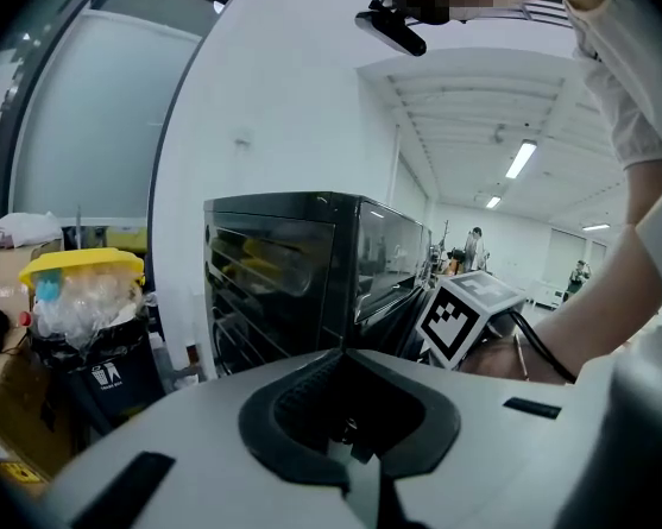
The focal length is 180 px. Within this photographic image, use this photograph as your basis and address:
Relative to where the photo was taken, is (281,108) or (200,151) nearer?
(200,151)

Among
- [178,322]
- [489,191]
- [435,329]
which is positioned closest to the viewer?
[435,329]

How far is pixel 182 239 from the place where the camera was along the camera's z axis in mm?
697

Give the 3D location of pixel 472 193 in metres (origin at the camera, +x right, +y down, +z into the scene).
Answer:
(3.827, -1.935, 3.861)

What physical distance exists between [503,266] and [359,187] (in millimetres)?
4496

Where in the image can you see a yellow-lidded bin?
(84, 309)

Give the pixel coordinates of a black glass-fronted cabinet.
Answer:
(306, 274)

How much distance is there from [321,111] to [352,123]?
409 millimetres

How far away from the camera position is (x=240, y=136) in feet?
2.453

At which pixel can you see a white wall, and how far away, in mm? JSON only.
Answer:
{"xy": [292, 109], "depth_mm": 896}

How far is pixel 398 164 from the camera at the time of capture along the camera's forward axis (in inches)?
102.72

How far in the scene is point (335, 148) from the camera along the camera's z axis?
4.225 ft

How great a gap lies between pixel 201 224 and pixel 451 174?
4.959m

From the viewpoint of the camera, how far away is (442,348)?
140 millimetres

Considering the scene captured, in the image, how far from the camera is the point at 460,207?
13.510ft

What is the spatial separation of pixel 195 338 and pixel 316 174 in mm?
1313

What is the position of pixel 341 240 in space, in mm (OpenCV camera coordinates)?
(10, -22, 167)

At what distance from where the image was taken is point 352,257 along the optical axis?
6.41 inches

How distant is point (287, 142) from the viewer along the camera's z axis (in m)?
0.961

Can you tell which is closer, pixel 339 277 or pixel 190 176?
pixel 339 277
